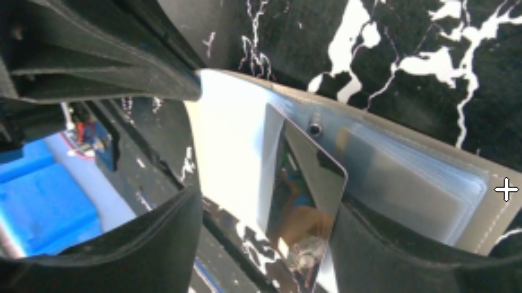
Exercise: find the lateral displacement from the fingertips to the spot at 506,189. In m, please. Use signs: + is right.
0.077
